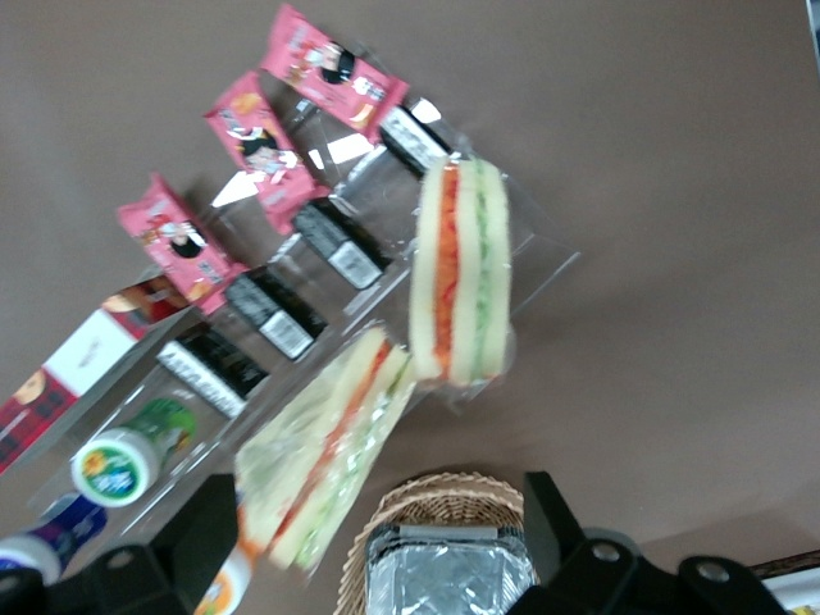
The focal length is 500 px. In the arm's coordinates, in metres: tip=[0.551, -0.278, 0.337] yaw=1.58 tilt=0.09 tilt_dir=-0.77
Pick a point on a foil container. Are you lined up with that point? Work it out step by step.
Foil container: at (442, 565)
Going straight down, the gripper lands at: (407, 382)
Offset right in the picture ≈ 0.012 m
Offset up in the picture ≈ -0.266 m
Picture right, in the arm's axes = (cos(yaw), sin(yaw)) = (cos(1.58), sin(1.58)) = (-0.009, 1.000)
Picture up, in the arm's axes = (-sin(yaw), cos(yaw)) = (-1.000, -0.009)
Move = offset right * picture right + offset up * picture up = 0.012 * (-0.009, 1.000) + (-0.266) * (-1.000, -0.009) = (0.266, 0.014) m
Goal = tip + move = (0.551, -0.278) + (0.266, 0.014) = (0.817, -0.264) m
Length of the move = sqrt(0.266^2 + 0.014^2) = 0.266 m
Lined up (within 0.02 m)? 0.266 >= 0.02, so no
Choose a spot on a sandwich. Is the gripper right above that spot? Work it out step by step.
Sandwich: at (459, 276)
Going straight down, the gripper lands at: (407, 382)
Offset right in the picture ≈ 0.025 m
Offset up in the picture ≈ 0.047 m
Picture right, in the arm's axes = (cos(yaw), sin(yaw)) = (cos(1.58), sin(1.58)) = (-0.009, 1.000)
Picture up, in the arm's axes = (-sin(yaw), cos(yaw)) = (-1.000, -0.009)
Move = offset right * picture right + offset up * picture up = 0.025 * (-0.009, 1.000) + 0.047 * (-1.000, -0.009) = (-0.047, 0.025) m
Goal = tip + move = (0.551, -0.278) + (-0.047, 0.025) = (0.504, -0.253) m
Length of the move = sqrt((-0.047)^2 + 0.025^2) = 0.053 m
Lined up (within 0.02 m)? 0.053 >= 0.02, so no
